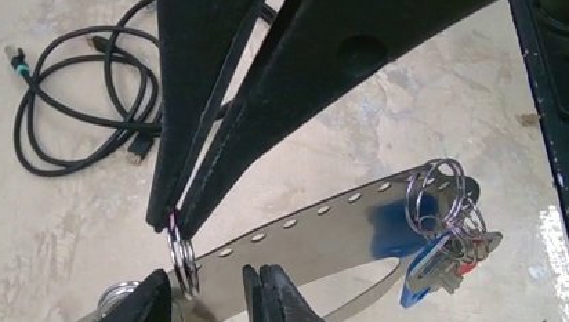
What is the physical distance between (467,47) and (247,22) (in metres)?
0.433

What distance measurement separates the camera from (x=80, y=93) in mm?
543

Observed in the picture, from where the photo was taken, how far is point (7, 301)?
0.443 meters

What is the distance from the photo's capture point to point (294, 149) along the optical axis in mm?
469

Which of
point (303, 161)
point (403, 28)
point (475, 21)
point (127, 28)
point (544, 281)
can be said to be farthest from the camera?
point (127, 28)

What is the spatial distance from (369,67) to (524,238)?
0.350 m

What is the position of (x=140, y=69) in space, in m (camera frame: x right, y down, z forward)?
(-0.131, -0.082, 0.532)

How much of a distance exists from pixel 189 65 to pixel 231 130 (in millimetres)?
15

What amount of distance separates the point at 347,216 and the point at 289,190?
0.957 ft

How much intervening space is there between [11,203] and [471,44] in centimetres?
40.5

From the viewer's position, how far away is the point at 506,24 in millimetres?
496

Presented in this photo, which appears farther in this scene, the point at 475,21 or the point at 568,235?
the point at 475,21

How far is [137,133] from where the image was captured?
50.3 centimetres

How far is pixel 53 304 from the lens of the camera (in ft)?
1.428

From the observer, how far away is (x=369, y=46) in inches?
3.46

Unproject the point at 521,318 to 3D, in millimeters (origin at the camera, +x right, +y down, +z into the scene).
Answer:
(147, 98, 375)

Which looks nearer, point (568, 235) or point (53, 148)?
point (568, 235)

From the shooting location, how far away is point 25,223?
479mm

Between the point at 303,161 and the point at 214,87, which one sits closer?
the point at 214,87

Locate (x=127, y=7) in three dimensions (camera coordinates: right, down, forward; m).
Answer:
(-0.158, -0.154, 0.593)

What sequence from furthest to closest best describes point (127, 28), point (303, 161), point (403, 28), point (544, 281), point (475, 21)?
point (127, 28), point (475, 21), point (303, 161), point (544, 281), point (403, 28)

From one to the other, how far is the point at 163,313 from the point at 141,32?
1.556 ft

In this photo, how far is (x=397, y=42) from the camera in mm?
85
